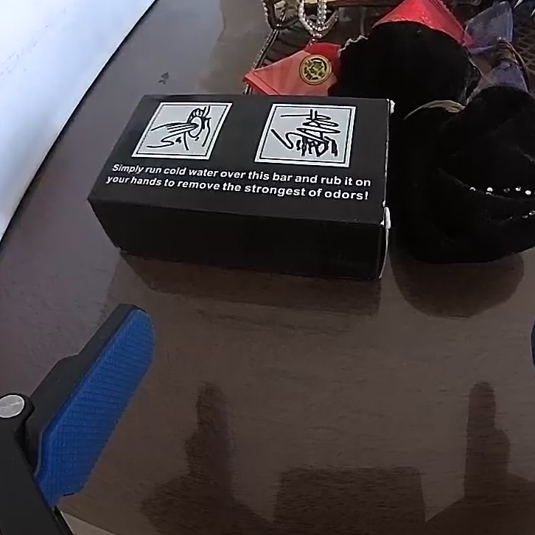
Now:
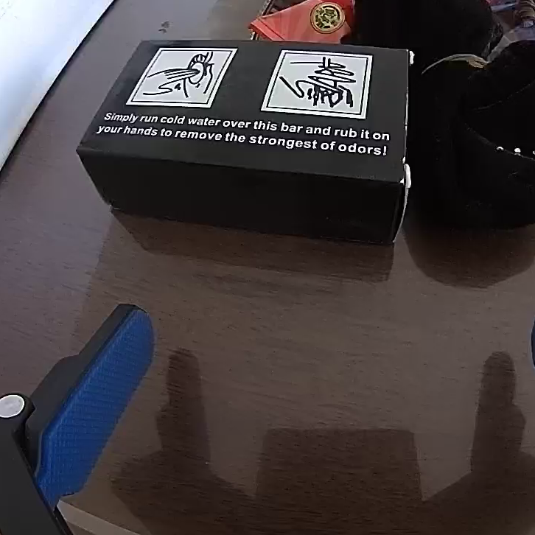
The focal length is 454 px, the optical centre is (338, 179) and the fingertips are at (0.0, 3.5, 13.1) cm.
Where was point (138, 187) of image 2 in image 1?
[143, 231]
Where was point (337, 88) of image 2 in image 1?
[323, 138]
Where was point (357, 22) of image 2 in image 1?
[342, 73]
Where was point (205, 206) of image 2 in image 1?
[206, 249]
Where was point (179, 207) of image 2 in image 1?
[182, 250]
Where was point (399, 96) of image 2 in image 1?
[379, 144]
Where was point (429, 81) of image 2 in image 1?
[408, 128]
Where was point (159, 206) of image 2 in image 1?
[163, 249]
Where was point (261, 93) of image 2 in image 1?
[254, 146]
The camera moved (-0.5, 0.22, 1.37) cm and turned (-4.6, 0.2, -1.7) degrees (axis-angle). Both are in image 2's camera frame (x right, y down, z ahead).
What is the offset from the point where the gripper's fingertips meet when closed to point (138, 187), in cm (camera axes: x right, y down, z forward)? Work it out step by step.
Match in image 1: (143, 231)
Lens distortion: too large to triangulate
Depth by eye ≈ 13.9 cm
Right of the camera ≈ -6.6 cm
Down from the camera ≈ 0.2 cm
Offset = (right, down, depth) - fingertips = (-6.6, 0.2, 13.9) - (0.0, 3.5, 13.1) = (-6.6, -3.3, 0.8) cm
Between the fingers? no
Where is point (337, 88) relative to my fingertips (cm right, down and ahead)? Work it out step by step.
Match in image 1: (323, 138)
Lens distortion: small
Corrected for the turn = (323, 138) rotated by (4.6, -0.2, 1.7) degrees = (323, 100)
Disparity in x = 323 - 337 = -14 px
Pixels from centre = 323 - 338 = -15 px
Depth = (focal length × move right - pixels from centre × move ahead) / disparity = (454 × (-0.5) - (-15) × 1.37) / (-14) = (-227 - (-20.55)) / (-14) = -206.45 / (-14) = 14.7 cm
Right of the camera = (x - centre x) × depth / focal length = (337 - 338) × 14.7 / 454 = 0.0 cm
Down from the camera = (y - centre y) × depth / focal length = (88 - 179) × 14.7 / 454 = -2.9 cm
Offset = (right, down, depth) - fingertips = (0.0, -2.9, 14.7) - (0.0, 3.5, 13.1) = (0.0, -6.4, 1.6) cm
Between the fingers? no
